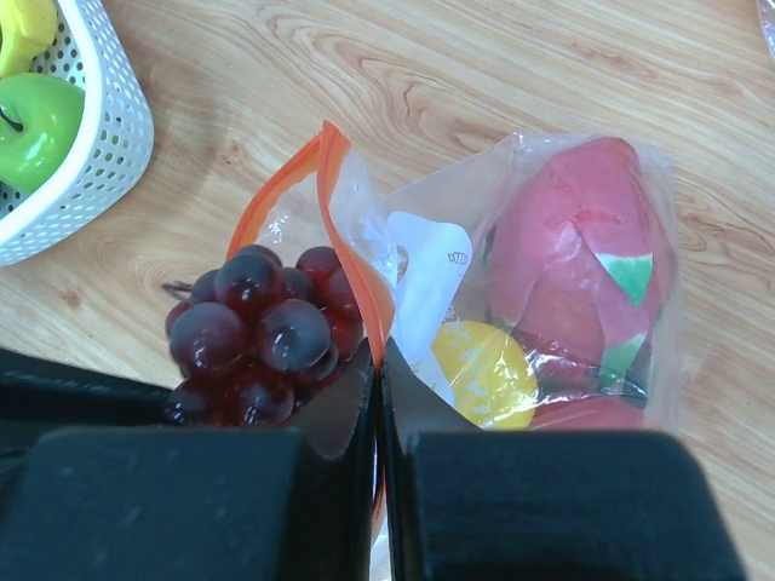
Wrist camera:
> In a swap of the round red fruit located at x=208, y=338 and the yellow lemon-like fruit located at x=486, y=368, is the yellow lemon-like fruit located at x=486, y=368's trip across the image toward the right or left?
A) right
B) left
B
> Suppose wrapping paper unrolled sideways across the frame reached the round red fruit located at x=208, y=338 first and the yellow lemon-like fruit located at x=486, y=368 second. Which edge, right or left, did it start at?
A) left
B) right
A
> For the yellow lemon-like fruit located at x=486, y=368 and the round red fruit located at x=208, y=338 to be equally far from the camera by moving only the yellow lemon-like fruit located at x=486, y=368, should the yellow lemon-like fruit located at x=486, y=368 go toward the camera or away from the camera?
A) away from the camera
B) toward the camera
B
